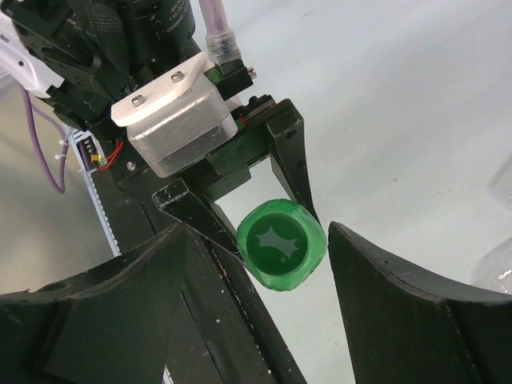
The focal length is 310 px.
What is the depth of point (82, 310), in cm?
6.2
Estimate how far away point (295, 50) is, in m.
0.539
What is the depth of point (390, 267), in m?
0.090
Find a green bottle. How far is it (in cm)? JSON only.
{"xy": [282, 242], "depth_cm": 15.0}
